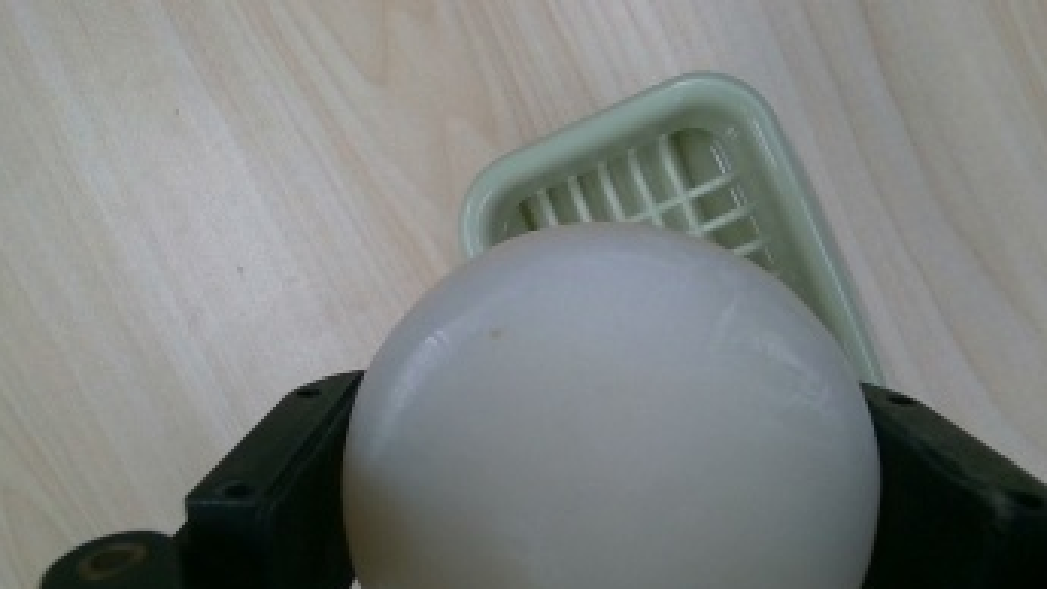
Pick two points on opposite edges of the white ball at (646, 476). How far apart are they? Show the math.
Actual span: about 6.2 cm
Edge pixels: (344, 476), (875, 476)
Span in pixels = 875 - 344 = 531 px
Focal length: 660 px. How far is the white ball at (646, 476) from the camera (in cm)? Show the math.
Depth = focal length * actual span / span in pixels = 660 * 6.2 / 531 = 7.7 cm
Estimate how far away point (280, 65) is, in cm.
19.6
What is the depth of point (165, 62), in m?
0.197
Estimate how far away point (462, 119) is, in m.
0.195
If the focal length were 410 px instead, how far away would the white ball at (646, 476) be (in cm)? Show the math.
Depth = focal length * actual span / span in pixels = 410 * 6.2 / 531 = 4.8 cm
